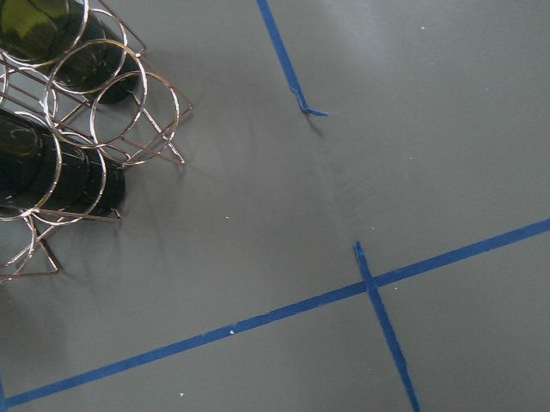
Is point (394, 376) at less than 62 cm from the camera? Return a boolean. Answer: True
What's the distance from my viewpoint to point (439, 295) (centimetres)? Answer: Its depth is about 35.2 cm.
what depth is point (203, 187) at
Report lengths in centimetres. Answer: Maybe 39.9 cm.
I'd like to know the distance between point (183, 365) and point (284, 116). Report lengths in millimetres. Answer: Somewhere around 260 mm.
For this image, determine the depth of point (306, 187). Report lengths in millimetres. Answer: Around 382 mm.
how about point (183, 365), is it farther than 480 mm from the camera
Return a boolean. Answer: False
